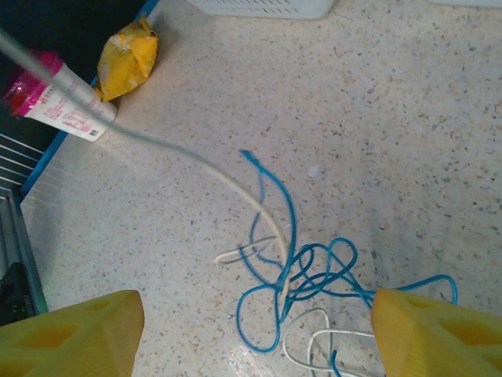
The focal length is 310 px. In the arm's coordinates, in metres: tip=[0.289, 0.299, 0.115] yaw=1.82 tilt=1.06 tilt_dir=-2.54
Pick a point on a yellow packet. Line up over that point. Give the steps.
Yellow packet: at (126, 55)
Going straight down, the gripper lands at: (353, 329)
Offset right in the image ≈ -0.227 m
Offset up in the image ≈ 0.335 m
Image right, in the arm's axes = (cos(yaw), sin(yaw)) = (cos(1.82), sin(1.82)) = (-0.247, 0.969)
Image up, in the arm's axes = (-sin(yaw), cos(yaw)) = (-0.969, -0.247)
Move = offset right × image right + offset up × image up = -0.227 × (-0.247, 0.969) + 0.335 × (-0.969, -0.247) = (-0.269, -0.303) m
New position = tip + move = (0.289, 0.299) + (-0.269, -0.303) = (0.020, -0.004) m
Length of the move = √((-0.269)² + (-0.303)²) = 0.405 m
Lined up already (within 0.02 m)? 0.405 ≥ 0.02, so no
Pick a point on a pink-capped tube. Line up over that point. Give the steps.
Pink-capped tube: at (63, 106)
Going straight down, the gripper lands at: (353, 329)
Offset right in the image ≈ -0.302 m
Offset up in the image ≈ 0.267 m
Image right, in the arm's axes = (cos(yaw), sin(yaw)) = (cos(1.82), sin(1.82)) = (-0.247, 0.969)
Image up, in the arm's axes = (-sin(yaw), cos(yaw)) = (-0.969, -0.247)
Move = offset right × image right + offset up × image up = -0.302 × (-0.247, 0.969) + 0.267 × (-0.969, -0.247) = (-0.184, -0.359) m
New position = tip + move = (0.289, 0.299) + (-0.184, -0.359) = (0.105, -0.060) m
Length of the move = √((-0.184)² + (-0.359)²) = 0.403 m
Lined up already (within 0.02 m)? 0.403 ≥ 0.02, so no
